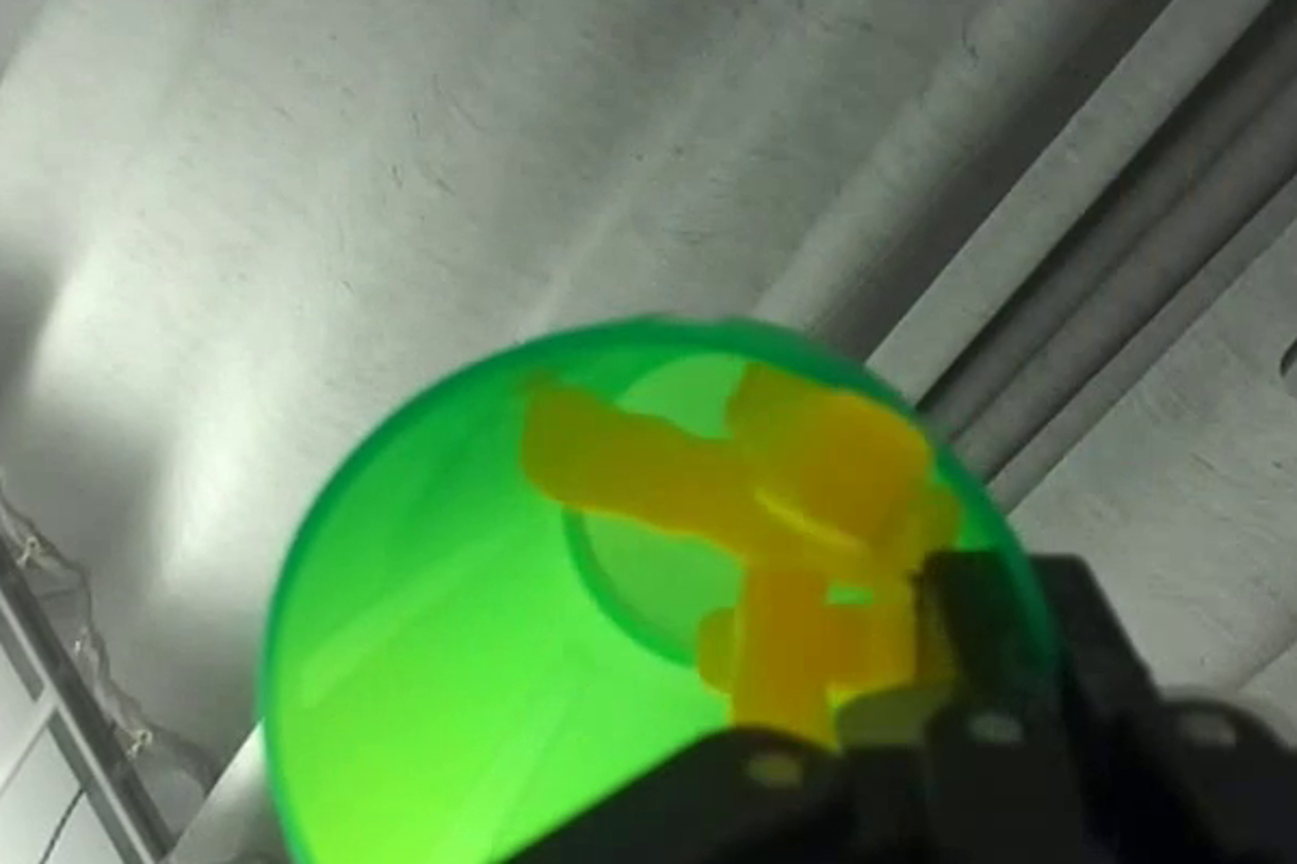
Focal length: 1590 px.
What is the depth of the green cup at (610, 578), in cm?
17.4
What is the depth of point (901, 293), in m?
1.132
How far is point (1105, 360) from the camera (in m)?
1.043
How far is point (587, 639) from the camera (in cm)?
20.1
